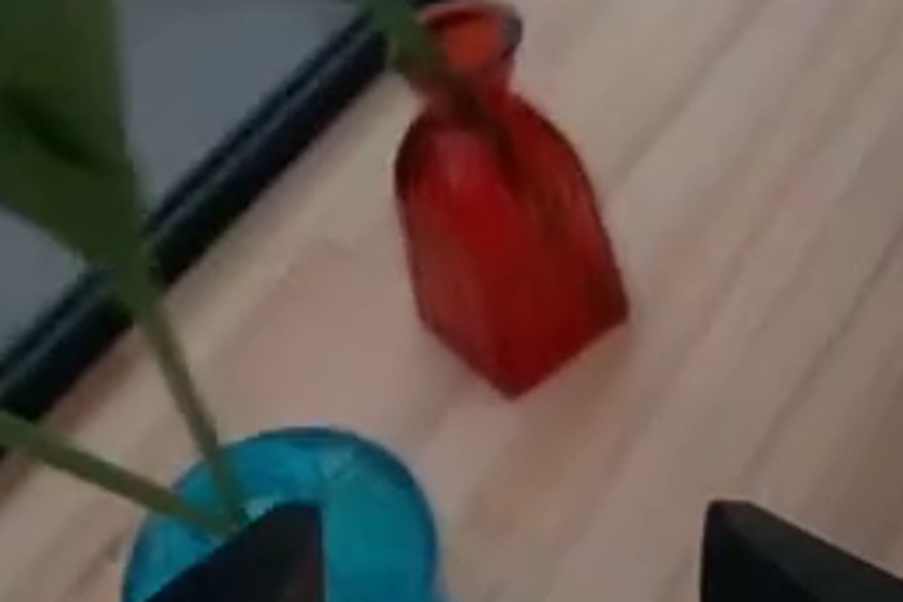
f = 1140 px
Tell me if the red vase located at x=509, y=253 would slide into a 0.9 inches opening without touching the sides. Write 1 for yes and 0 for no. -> 0
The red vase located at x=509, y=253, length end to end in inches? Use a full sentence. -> The physical length of the red vase located at x=509, y=253 comes to roughly 4.5 inches.
